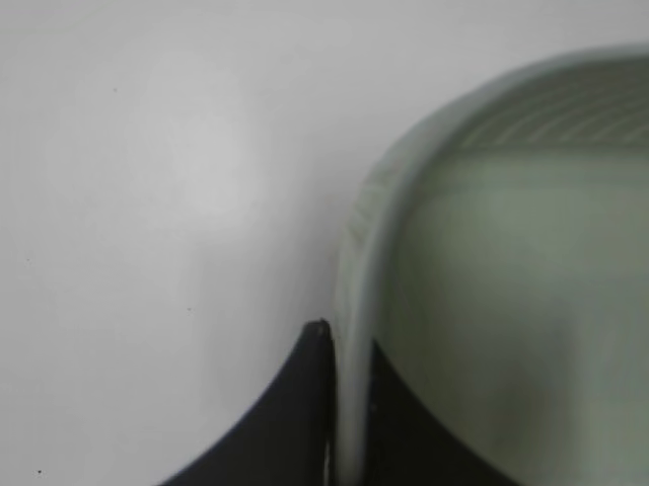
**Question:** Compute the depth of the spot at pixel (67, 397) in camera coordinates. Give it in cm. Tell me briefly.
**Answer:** 24 cm or so.

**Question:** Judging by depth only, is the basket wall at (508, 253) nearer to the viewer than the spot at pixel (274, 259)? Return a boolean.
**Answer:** true

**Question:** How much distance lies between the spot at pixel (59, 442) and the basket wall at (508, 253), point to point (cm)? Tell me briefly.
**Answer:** Close to 22 cm.

